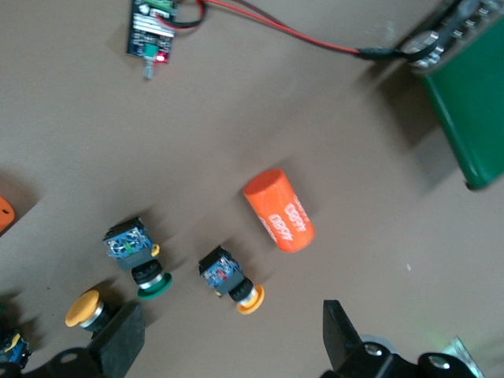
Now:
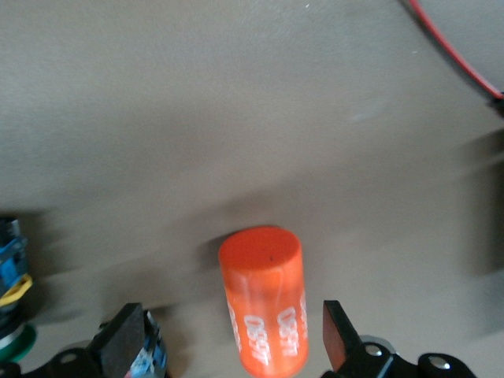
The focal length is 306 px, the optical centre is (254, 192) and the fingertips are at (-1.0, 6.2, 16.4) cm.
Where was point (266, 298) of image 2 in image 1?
[274, 202]
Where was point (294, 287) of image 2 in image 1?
[287, 193]
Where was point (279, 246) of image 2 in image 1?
[271, 176]
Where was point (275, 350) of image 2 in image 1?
[292, 229]
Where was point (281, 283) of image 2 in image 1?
[279, 192]
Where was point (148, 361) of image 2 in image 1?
[231, 265]
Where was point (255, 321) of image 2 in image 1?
[275, 217]
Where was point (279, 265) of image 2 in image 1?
[274, 183]
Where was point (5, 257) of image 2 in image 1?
[145, 234]
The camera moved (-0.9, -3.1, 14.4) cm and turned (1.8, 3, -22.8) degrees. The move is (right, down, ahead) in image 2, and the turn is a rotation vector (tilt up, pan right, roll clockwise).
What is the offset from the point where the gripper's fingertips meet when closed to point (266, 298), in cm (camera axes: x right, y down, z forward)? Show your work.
Match in image 1: (274, 202)
Lens distortion: small
With the camera's turn undone = (274, 202) rotated by (-1.8, -3, 22.8) degrees = (251, 215)
Parallax in y = 215 - 298 = -83 px
Pixels from centre = 215 - 192 = 23 px
Depth = (focal length * move down - pixels from centre * move ahead) / parallax = (306 * (-3.1) - 23 * 14.4) / (-83) = (-948.6 - 331.2) / (-83) = -1279.8 / (-83) = 15.4 cm
Right of the camera = (x - centre x) * depth / focal length = (266 - 254) * 15.4 / 306 = 0.6 cm
Down from the camera = (y - centre y) * depth / focal length = (298 - 192) * 15.4 / 306 = 5.3 cm
Offset = (right, down, depth) - fingertips = (0.6, 5.3, 15.4) - (-1.0, 6.2, 16.4) = (1.6, -0.9, -1.0) cm
If I closed now, would that point be between the fingertips? yes
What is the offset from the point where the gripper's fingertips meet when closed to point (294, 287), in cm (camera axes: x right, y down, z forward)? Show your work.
Match in image 1: (287, 193)
Lens distortion: small
With the camera's turn undone = (287, 193) rotated by (-1.8, -3, 22.8) degrees = (266, 212)
Parallax in y = 212 - 287 = -75 px
Pixels from centre = 212 - 192 = 20 px
Depth = (focal length * move down - pixels from centre * move ahead) / parallax = (306 * (-3.1) - 20 * 14.4) / (-75) = (-948.6 - 288) / (-75) = -1236.6 / (-75) = 16.5 cm
Right of the camera = (x - centre x) * depth / focal length = (294 - 254) * 16.5 / 306 = 2.2 cm
Down from the camera = (y - centre y) * depth / focal length = (287 - 192) * 16.5 / 306 = 5.1 cm
Offset = (right, down, depth) - fingertips = (2.2, 5.1, 16.5) - (-1.0, 6.2, 16.4) = (3.2, -1.1, 0.1) cm
If I closed now, would that point be between the fingertips? maybe
